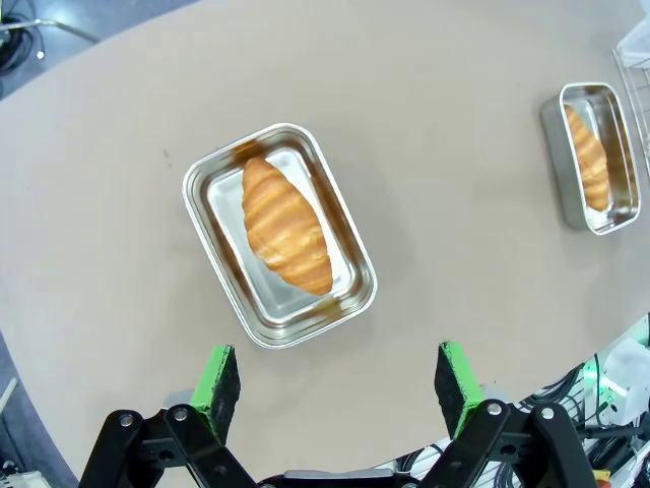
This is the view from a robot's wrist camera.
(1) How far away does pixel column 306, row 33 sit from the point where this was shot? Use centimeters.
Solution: About 35 cm
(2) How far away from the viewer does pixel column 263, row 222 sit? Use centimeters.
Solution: About 33 cm
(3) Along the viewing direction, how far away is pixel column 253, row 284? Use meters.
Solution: About 0.37 m
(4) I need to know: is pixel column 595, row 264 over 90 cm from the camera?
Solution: No
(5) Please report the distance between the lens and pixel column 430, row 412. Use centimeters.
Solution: About 41 cm
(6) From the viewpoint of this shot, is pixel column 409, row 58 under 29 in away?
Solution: Yes
